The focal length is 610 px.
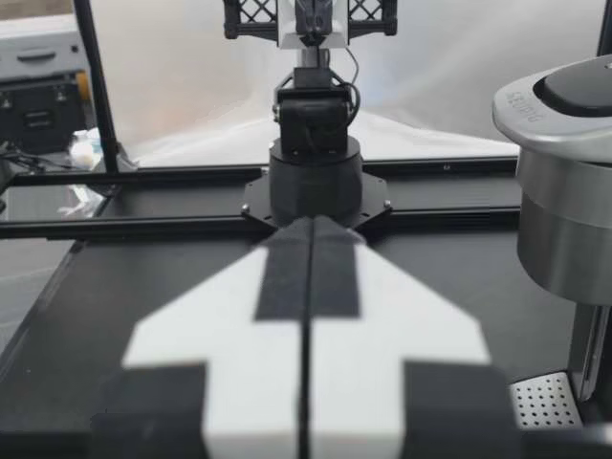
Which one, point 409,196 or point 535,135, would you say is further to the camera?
point 409,196

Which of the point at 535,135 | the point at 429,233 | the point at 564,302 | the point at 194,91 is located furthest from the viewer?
the point at 194,91

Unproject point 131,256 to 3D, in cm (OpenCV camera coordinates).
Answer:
(-21.1, 2.3, 75.0)

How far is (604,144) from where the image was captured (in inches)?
10.85

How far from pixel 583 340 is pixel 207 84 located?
744mm

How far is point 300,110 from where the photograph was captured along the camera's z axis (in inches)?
27.18

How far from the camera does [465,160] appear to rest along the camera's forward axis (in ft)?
3.076

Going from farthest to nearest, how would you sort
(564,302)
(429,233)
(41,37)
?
(41,37), (429,233), (564,302)

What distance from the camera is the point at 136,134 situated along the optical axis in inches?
40.05

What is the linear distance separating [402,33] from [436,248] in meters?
0.393

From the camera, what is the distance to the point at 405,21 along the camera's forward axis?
94.3 centimetres

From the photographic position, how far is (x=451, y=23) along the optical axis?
0.918m

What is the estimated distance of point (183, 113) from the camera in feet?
3.361

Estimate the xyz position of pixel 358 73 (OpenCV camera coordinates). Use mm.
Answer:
(91, -275, 1016)

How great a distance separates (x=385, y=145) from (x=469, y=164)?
151mm

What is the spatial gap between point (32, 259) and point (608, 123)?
2.195 ft

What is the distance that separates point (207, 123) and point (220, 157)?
7.2cm

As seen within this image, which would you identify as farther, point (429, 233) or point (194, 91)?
point (194, 91)

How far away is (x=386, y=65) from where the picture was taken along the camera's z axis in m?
0.998

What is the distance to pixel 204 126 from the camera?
3.428ft

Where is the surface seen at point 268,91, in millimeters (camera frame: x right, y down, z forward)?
(-59, -249, 1033)

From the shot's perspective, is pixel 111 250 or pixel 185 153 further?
pixel 185 153

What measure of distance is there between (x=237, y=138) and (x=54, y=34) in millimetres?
1423
